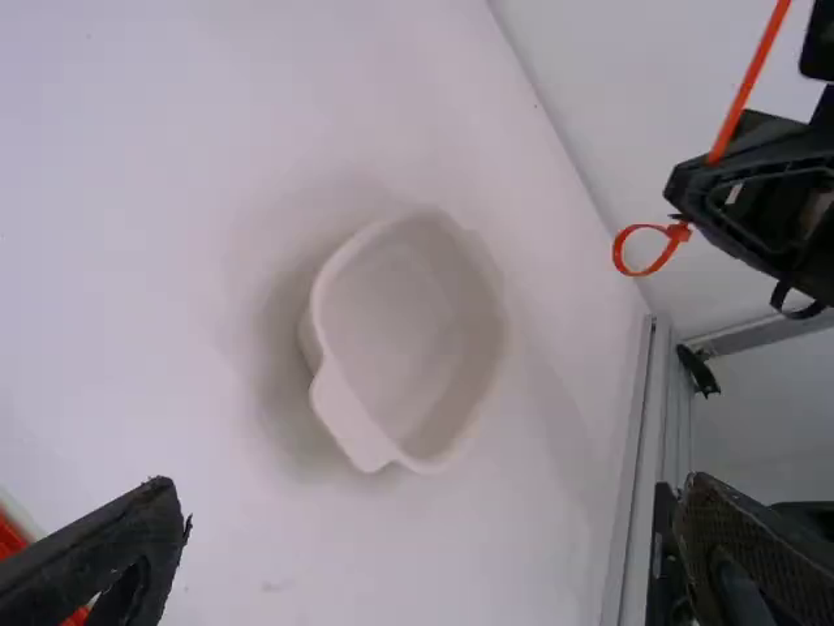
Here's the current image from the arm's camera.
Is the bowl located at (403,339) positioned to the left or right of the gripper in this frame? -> left
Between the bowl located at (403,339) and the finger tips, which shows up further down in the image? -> The finger tips.
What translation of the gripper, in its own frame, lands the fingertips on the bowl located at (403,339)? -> Left: 1.8 cm, down: 10.4 cm, forward: 25.4 cm.
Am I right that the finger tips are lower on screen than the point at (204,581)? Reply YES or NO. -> NO.
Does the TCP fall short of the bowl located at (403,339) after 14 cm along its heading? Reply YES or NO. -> YES.
